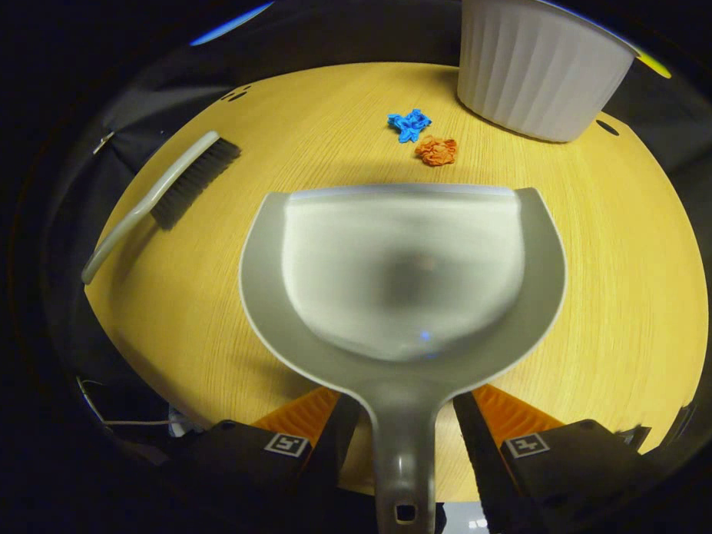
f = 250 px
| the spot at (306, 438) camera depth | 82 mm |
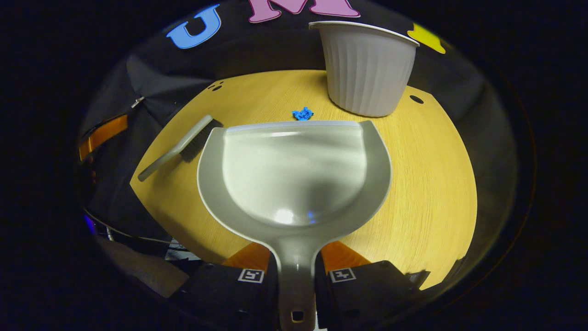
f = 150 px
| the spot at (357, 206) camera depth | 140 mm |
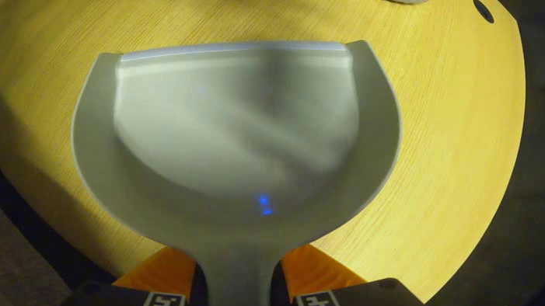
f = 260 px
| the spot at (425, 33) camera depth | 208 mm |
